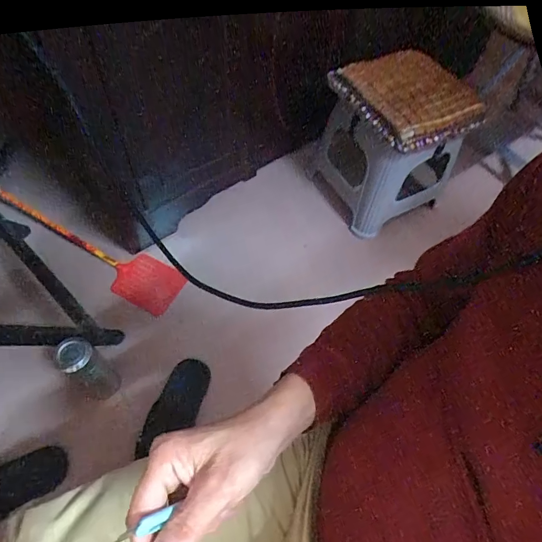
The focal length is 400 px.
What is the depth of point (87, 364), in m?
0.741
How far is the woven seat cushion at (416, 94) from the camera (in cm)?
97.6
